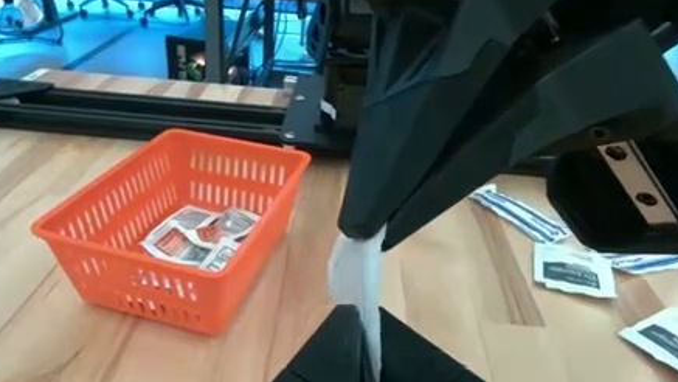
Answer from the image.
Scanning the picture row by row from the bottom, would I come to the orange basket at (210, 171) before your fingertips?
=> no
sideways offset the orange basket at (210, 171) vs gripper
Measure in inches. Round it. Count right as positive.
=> -4
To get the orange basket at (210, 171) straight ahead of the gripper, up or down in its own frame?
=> down
